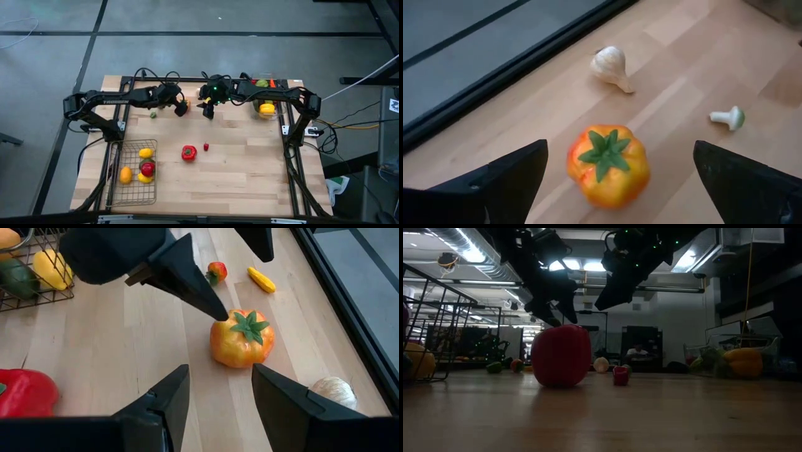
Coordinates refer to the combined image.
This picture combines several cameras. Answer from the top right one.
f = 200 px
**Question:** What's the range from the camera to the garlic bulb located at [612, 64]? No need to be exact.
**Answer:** 24 cm

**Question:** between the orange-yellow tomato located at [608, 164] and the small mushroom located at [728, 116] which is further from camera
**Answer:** The small mushroom

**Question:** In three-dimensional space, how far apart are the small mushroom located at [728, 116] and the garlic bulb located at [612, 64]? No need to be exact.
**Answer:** 15 cm

